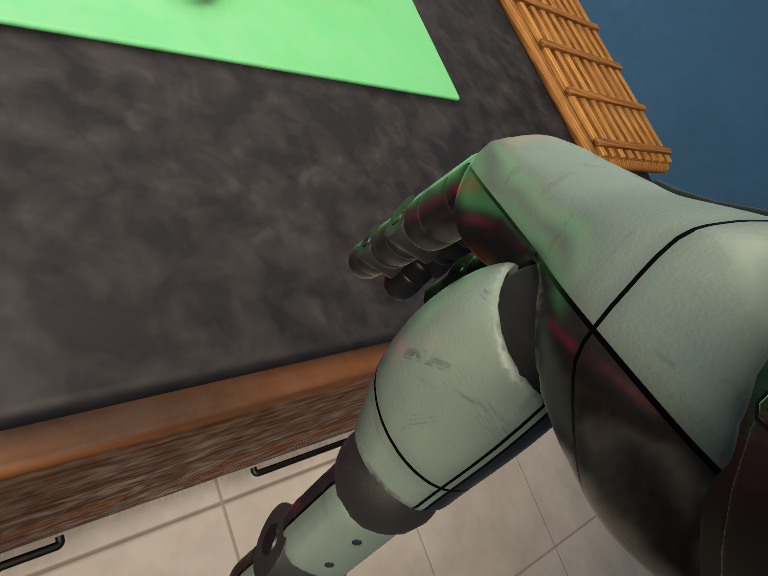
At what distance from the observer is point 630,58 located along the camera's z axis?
215.8cm

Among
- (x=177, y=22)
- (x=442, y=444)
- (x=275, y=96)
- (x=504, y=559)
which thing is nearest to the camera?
(x=442, y=444)

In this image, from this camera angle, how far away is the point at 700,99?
1998 mm

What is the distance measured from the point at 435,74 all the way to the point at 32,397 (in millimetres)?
741

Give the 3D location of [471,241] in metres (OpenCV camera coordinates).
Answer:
(0.018, -0.010, 0.122)

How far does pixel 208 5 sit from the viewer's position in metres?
0.682

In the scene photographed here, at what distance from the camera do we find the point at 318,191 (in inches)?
26.23

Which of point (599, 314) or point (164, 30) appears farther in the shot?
point (164, 30)

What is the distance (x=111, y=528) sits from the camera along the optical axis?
1.053 m

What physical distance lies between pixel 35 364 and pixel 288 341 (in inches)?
8.26

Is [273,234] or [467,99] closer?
[273,234]

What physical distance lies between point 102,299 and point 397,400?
43.5cm

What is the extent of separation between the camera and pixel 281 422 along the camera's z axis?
2.333 feet

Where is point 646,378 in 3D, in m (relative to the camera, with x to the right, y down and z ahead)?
(0.028, 0.010, 0.062)

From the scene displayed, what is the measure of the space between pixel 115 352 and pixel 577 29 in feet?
4.297

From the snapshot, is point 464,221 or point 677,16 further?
point 677,16

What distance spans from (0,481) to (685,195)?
18.63 inches

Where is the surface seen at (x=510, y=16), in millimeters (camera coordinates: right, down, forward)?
(266, -570, 1212)

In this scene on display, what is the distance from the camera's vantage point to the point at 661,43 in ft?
6.799

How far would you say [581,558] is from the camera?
1.712m

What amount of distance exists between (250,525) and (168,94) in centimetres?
91.8

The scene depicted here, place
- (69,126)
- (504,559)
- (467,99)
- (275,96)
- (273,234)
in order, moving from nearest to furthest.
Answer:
(69,126) → (273,234) → (275,96) → (467,99) → (504,559)

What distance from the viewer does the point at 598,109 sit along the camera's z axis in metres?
1.200
